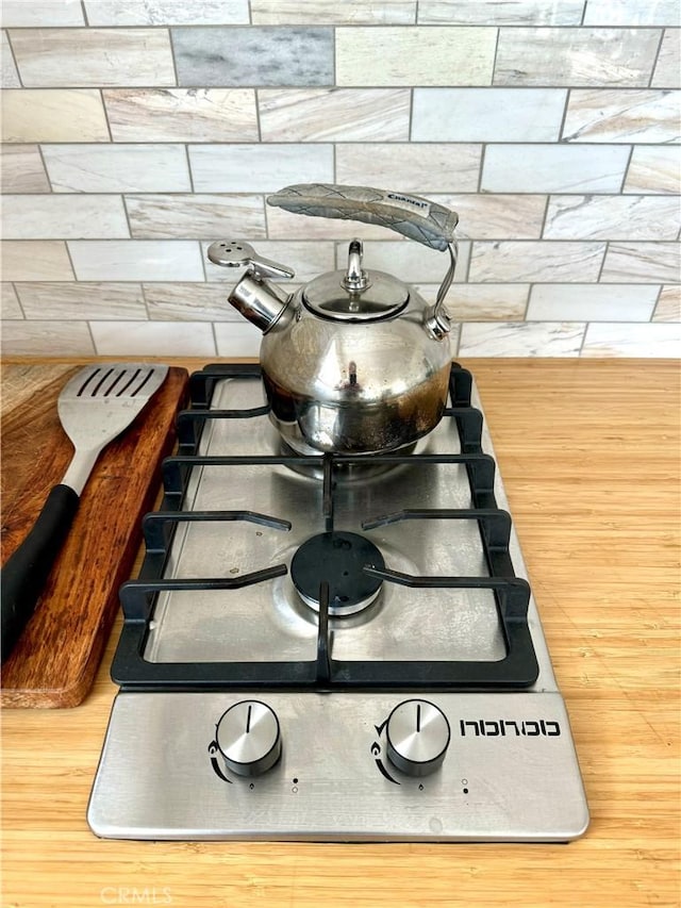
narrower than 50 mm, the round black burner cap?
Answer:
no
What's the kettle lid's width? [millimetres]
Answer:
approx. 86 mm
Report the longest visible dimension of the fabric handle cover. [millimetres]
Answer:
approx. 147 mm
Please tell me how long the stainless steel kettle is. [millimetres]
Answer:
approx. 218 mm
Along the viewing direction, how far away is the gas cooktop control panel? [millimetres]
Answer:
approx. 716 mm
